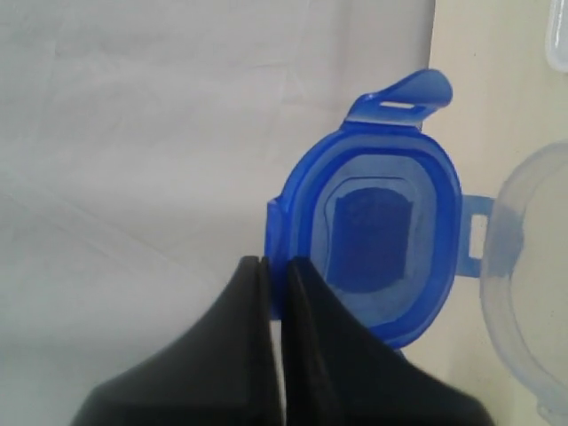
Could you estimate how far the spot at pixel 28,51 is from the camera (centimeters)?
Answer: Around 48.7 cm.
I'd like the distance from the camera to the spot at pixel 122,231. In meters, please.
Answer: 0.506 m, roughly.
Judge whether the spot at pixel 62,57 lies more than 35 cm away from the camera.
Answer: yep
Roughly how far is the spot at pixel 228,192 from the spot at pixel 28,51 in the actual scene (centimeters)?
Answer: Around 26.8 cm, point to point.
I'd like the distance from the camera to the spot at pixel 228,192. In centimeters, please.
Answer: Its depth is about 52.2 cm.
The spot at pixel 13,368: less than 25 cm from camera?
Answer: nope
